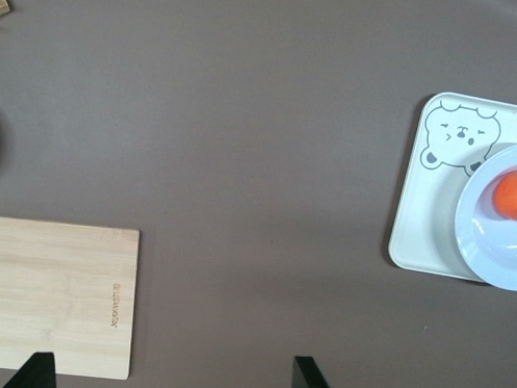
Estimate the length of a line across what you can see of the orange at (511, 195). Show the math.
Physical size ≈ 6.6 cm
Edges: (511, 173), (511, 218)
Apparent size = 218 - 173 = 45 px
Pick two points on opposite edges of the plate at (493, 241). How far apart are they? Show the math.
Physical size ≈ 19.3 cm
Edges: (492, 157), (492, 284)
Apparent size = 284 - 157 = 127 px
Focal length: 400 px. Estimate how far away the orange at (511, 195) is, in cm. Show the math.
Depth = focal length · physical size / apparent size = 400 · 6.6 / 45 = 58.7 cm
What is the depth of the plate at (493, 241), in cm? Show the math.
Depth = focal length · physical size / apparent size = 400 · 19.3 / 127 = 60.8 cm
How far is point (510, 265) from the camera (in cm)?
62.2
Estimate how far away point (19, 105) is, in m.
0.586
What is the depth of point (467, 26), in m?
0.578
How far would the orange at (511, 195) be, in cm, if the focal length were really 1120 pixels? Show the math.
Depth = focal length · physical size / apparent size = 1120 · 6.6 / 45 = 164.3 cm
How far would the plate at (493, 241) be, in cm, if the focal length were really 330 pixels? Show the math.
Depth = focal length · physical size / apparent size = 330 · 19.3 / 127 = 50.1 cm
